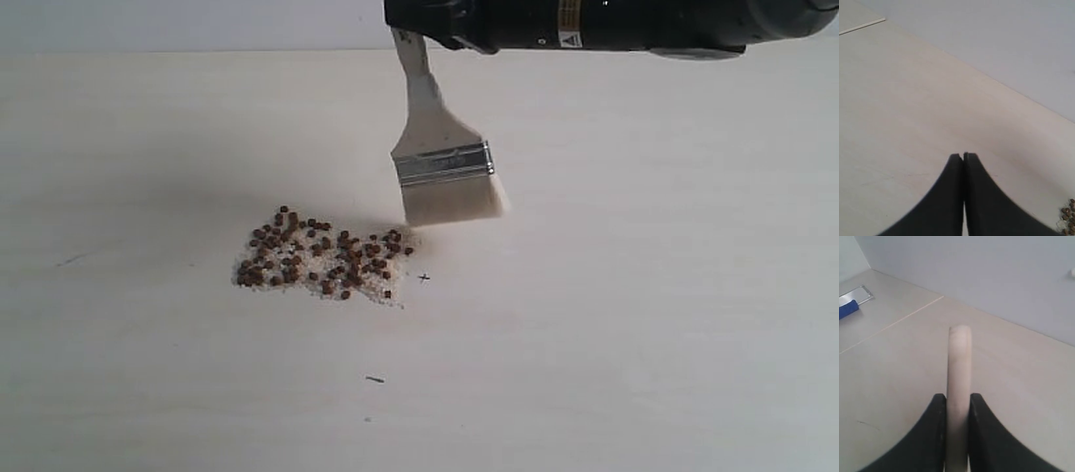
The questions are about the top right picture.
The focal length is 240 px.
Depth to the surface at column 953, row 26, please. (Unit: centimeters)

59

Is it the case that the surface at column 891, row 10 lies farther from the camera than the surface at column 925, row 190?

Yes.

So how far away from us is the surface at column 992, row 81 in this picture? (Unit: centimeters)

64

What depth would a depth sensor at the camera report for the surface at column 1015, row 189? (Unit: centimeters)

38

Give me the range from the camera to the surface at column 983, row 159. (Unit: centimeters)

40

Depth to the surface at column 917, row 180, please. (Unit: centimeters)

32

Roughly how far is the surface at column 1015, row 189 from the surface at column 983, row 159 in the actual scene? (Unit: centimeters)

7

